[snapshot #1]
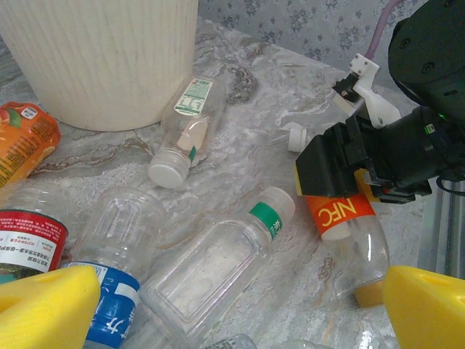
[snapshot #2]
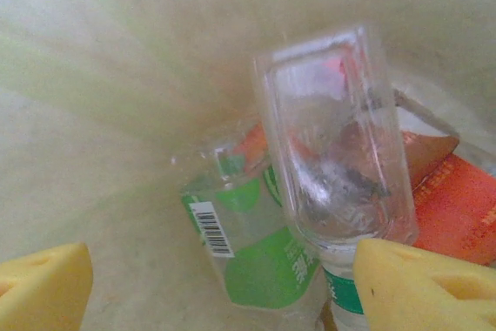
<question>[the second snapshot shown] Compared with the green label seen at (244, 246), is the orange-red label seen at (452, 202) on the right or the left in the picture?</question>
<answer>right</answer>
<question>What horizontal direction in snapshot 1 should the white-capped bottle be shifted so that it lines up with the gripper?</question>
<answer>right</answer>
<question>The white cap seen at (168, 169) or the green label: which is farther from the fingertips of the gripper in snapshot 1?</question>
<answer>white cap</answer>
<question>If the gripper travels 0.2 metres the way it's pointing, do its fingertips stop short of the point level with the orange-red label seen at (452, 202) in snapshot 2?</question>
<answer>nope</answer>
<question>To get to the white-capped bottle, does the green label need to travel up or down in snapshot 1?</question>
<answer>down</answer>
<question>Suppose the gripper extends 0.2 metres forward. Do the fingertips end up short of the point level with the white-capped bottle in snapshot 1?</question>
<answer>nope</answer>
